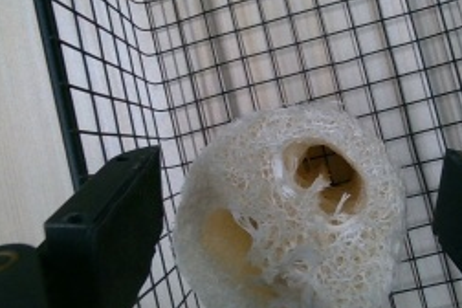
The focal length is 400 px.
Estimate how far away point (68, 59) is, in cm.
19.2
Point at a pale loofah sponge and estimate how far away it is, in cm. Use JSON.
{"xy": [288, 233], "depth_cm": 9.8}
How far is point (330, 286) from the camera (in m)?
0.093
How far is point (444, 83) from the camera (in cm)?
17.4
